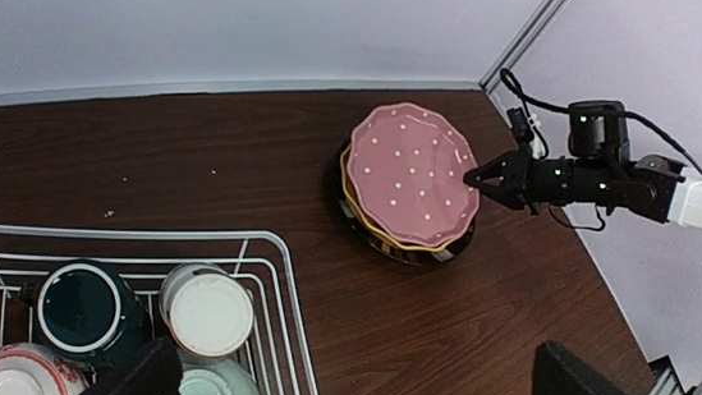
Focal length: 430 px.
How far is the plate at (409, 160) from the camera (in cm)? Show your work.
True span ≈ 19.5 cm
Edge pixels: (361, 122), (465, 226)
Apparent span = √((465 − 361)² + (226 − 122)²) = 147 px
Depth = focal length × true span / apparent span = 430 × 19.5 / 147 = 57.0 cm
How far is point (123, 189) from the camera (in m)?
0.445
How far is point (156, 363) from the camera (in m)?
0.082
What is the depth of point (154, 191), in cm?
46.1
